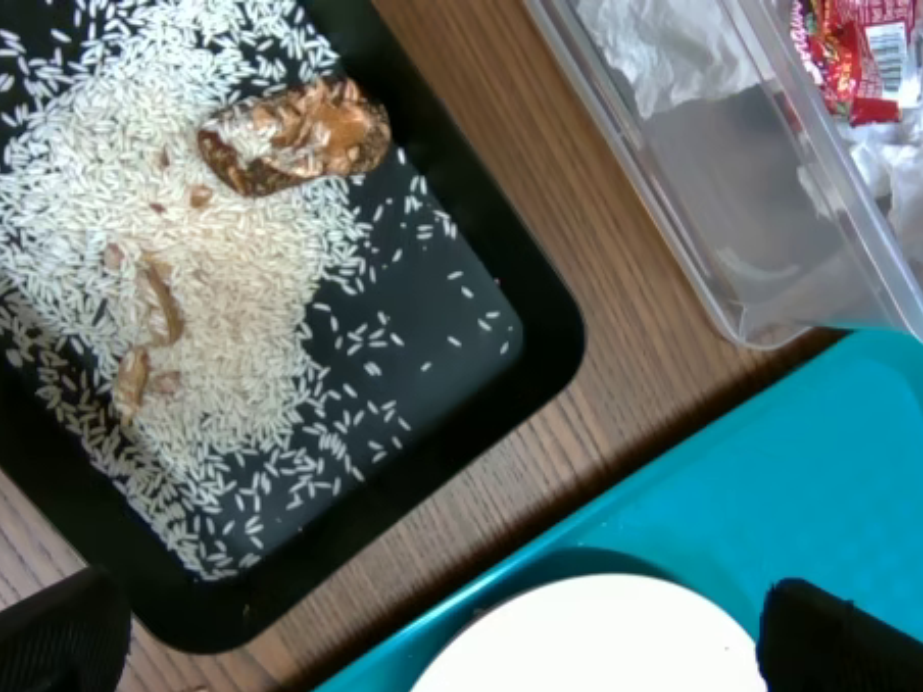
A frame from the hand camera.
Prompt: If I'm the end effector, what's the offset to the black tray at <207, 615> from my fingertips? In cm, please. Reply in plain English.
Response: Relative to the gripper's fingertips, the black tray at <207, 615> is positioned 8.8 centimeters left, 11.5 centimeters down and 10.6 centimeters forward.

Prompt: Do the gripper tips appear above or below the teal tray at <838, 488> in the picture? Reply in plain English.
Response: In the picture, the gripper tips are below the teal tray at <838, 488>.

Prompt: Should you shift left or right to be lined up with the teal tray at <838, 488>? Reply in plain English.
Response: Horizontally, the teal tray at <838, 488> is offset from the gripper to the right.

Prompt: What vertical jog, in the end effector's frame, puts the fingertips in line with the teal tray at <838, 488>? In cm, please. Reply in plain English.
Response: The TCP, moving up or down in gripper coordinates to center on the teal tray at <838, 488>, needs to go 11.9 centimeters down.

